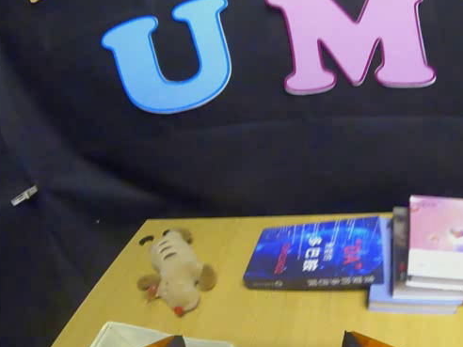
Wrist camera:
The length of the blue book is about 0.263 m.
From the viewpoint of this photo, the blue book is 0.580 m away.
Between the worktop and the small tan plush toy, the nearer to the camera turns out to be the worktop.
